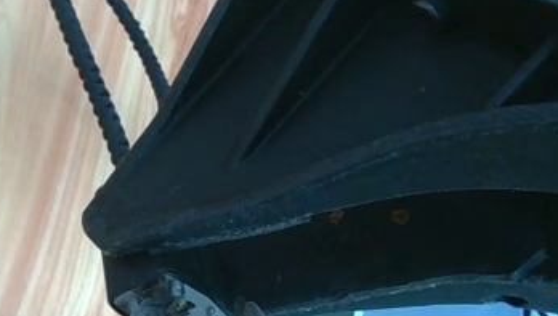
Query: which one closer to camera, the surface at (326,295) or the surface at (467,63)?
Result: surface at (467,63)
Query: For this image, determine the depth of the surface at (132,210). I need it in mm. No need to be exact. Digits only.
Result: 140
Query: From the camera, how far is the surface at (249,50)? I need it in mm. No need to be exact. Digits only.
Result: 148
